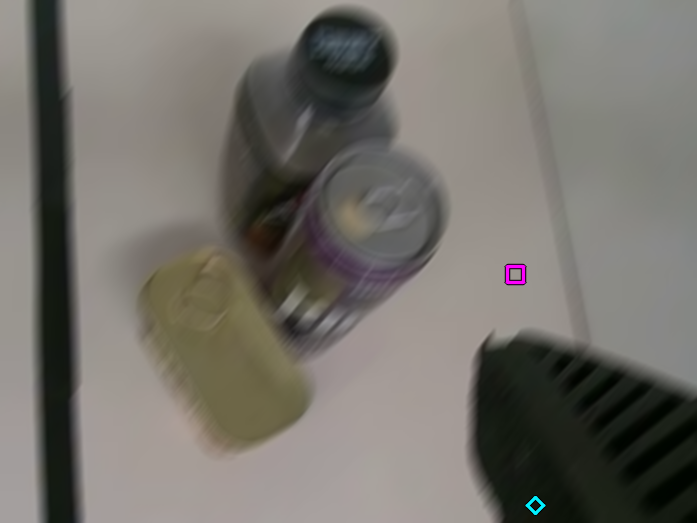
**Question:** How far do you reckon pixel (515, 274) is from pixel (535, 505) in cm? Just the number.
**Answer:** 42.1

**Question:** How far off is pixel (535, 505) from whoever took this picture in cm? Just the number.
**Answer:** 9.4

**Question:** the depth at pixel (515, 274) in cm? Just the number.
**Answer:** 50.7

